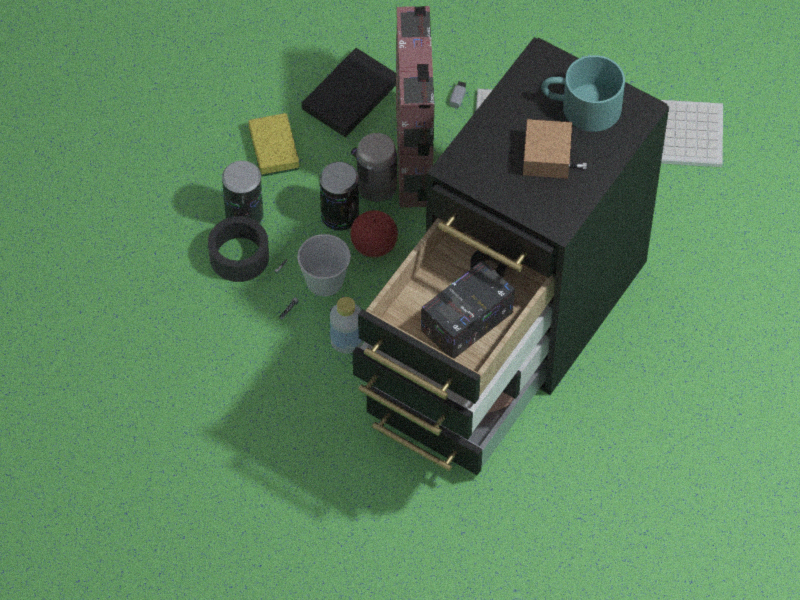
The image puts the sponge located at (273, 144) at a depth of 4.80 m.
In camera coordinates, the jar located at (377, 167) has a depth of 4.68 m.
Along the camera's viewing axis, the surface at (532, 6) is 5.00 m out.
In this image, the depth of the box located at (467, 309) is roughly 4.25 m.
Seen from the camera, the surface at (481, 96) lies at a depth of 4.88 m.
